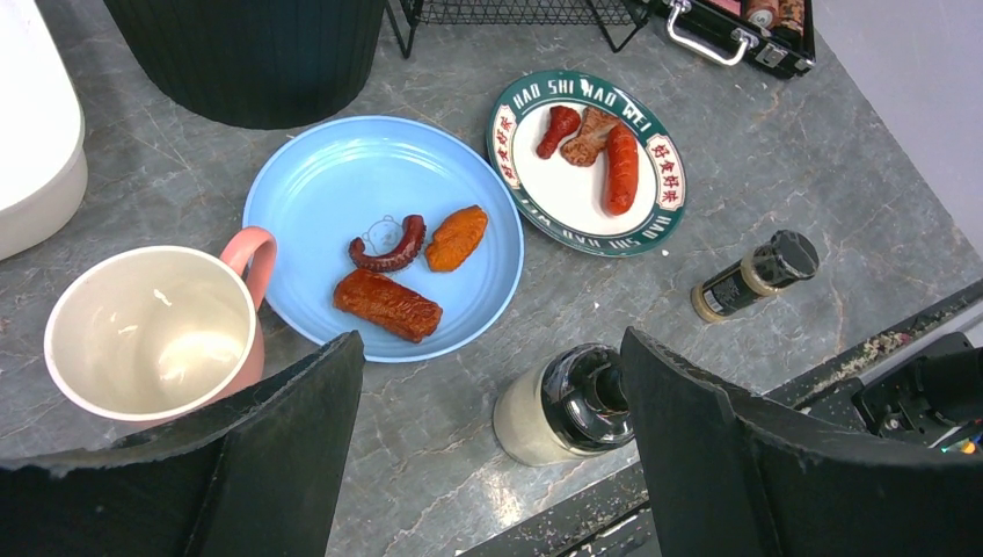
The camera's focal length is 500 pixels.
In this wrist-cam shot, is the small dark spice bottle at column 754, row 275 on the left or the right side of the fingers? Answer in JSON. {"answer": "right"}
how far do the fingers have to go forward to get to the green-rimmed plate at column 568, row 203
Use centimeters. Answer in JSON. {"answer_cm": 25.8}
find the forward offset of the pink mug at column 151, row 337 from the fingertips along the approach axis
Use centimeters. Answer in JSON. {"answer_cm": 7.2}
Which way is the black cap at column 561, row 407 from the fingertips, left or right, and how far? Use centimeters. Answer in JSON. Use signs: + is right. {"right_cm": 3.5}
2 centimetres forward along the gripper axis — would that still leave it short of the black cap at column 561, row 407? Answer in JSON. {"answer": true}
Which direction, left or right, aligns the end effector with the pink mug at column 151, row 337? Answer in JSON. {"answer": "left"}
